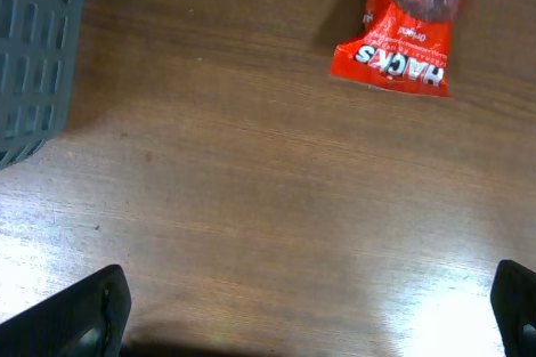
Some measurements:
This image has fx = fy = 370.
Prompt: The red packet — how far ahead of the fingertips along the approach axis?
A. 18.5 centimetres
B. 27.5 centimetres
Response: B

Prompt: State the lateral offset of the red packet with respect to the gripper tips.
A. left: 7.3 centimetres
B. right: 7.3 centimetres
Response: B

